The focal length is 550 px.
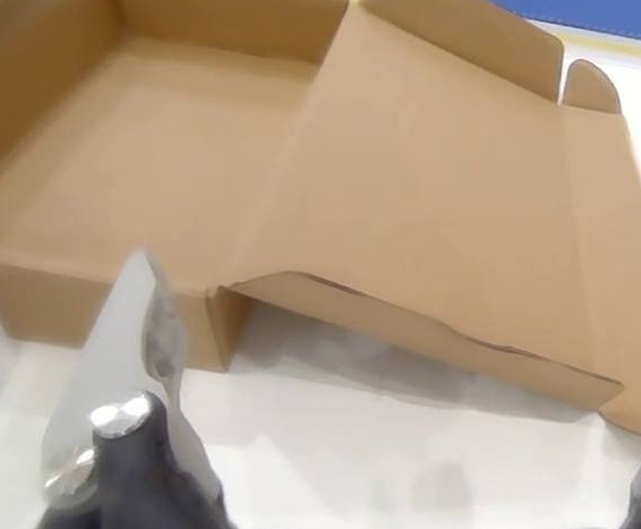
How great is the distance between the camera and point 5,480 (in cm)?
27.9

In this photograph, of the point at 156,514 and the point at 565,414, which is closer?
the point at 156,514

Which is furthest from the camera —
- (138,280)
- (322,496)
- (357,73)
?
(357,73)

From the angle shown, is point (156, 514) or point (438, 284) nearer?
point (156, 514)

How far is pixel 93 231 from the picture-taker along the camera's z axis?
37.4cm

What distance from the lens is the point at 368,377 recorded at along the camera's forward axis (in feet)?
0.992

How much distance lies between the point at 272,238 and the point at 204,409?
92mm

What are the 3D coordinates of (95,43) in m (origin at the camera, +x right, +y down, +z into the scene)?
(-0.190, -0.187, 0.493)

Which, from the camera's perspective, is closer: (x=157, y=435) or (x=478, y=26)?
(x=157, y=435)

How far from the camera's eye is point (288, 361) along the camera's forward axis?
1.017 feet

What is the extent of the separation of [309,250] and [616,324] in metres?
0.193

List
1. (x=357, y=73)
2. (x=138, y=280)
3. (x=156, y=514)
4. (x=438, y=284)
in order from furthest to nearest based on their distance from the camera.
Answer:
(x=357, y=73)
(x=438, y=284)
(x=138, y=280)
(x=156, y=514)

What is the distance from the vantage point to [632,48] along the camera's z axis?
7.113ft

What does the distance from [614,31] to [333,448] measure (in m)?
2.512

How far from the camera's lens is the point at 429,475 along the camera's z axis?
268mm

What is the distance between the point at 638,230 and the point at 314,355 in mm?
250

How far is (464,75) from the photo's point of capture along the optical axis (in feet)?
1.439

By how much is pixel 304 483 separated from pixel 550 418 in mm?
130

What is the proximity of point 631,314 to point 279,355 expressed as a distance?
216mm

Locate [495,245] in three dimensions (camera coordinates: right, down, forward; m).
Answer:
(0.104, -0.011, 0.324)

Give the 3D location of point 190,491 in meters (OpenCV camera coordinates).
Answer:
(-0.018, 0.031, 0.083)

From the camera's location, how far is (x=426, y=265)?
0.298 m

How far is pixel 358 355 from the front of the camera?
0.311 metres
